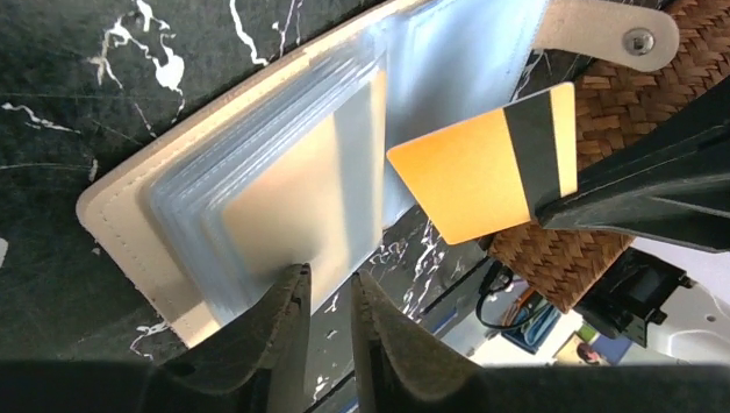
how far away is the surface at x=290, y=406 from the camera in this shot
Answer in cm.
10.3 cm
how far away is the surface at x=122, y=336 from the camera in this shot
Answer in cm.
13.1 cm
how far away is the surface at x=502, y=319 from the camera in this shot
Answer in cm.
95.5 cm
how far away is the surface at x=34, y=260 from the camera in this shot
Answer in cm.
9.4 cm
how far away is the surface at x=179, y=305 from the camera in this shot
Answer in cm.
12.3 cm
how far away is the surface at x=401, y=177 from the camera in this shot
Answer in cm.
16.2 cm
